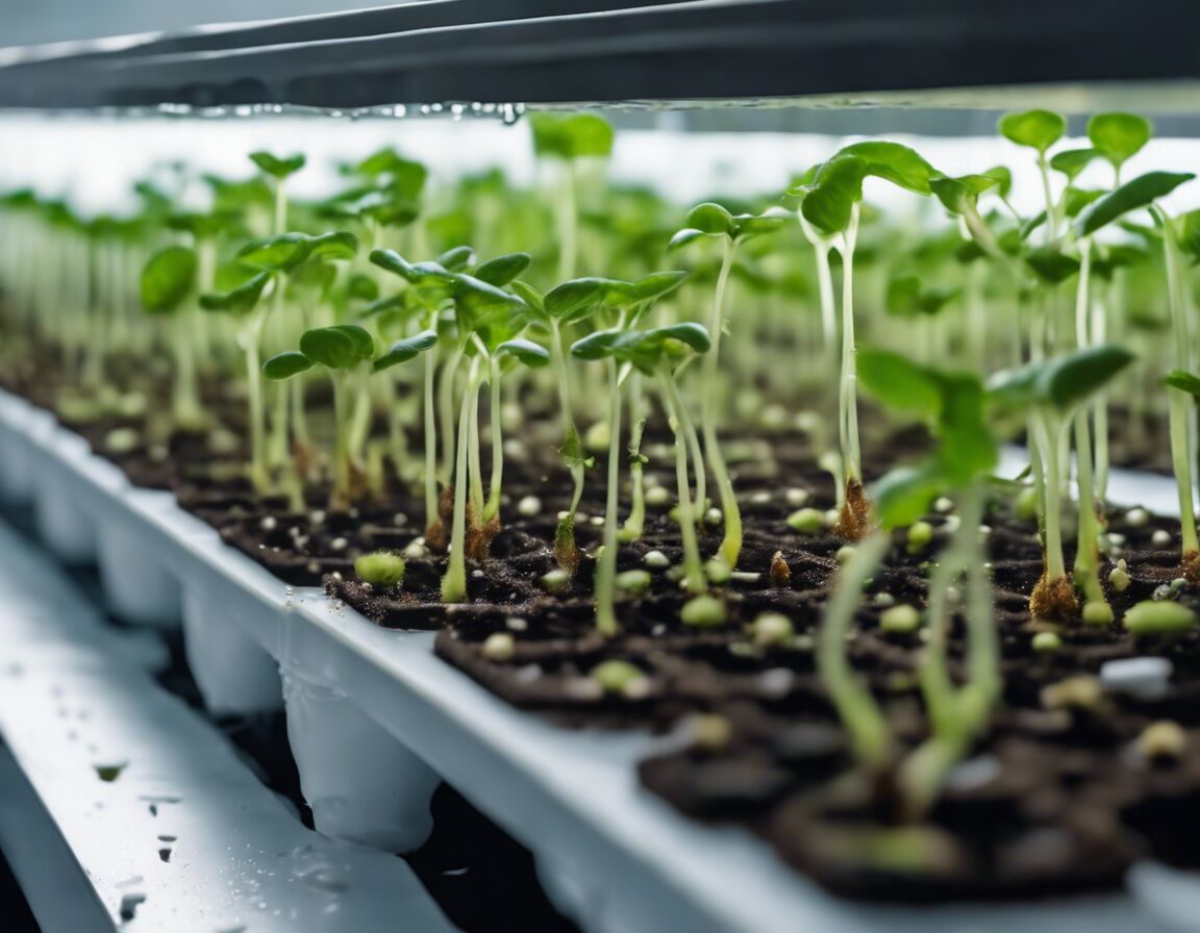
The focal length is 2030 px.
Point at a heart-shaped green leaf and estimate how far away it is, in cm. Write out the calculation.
Pixel: (893, 164)
Opposite edges: (844, 147), (931, 178)
Apparent size = √((931 - 844)² + (178 - 147)²) = 92 px
Real size ≈ 1.3 cm
Distance from the camera = focal length · real size / apparent size = 2030 · 1.3 / 92 = 28.7 cm
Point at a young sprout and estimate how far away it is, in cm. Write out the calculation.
Pixel: (954, 562)
Opposite edges: (910, 814), (932, 369)
Apparent size = √((932 - 910)² + (814 - 369)²) = 446 px
Real size ≈ 5.1 cm
Distance from the camera = focal length · real size / apparent size = 2030 · 5.1 / 446 = 23.2 cm
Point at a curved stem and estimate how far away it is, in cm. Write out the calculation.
Pixel: (709, 418)
Opposite edges: (724, 240), (731, 566)
Apparent size = √((731 - 724)² + (566 - 240)²) = 326 px
Real size ≈ 5.3 cm
Distance from the camera = focal length · real size / apparent size = 2030 · 5.3 / 326 = 33.0 cm
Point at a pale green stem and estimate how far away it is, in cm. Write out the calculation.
Pixel: (933, 670)
Opposite edges: (922, 815), (979, 484)
Apparent size = √((979 - 922)² + (815 - 484)²) = 336 px
Real size ≈ 3.8 cm
Distance from the camera = focal length · real size / apparent size = 2030 · 3.8 / 336 = 23.0 cm
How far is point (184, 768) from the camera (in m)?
0.341
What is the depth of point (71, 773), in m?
0.338
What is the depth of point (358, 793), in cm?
30.7
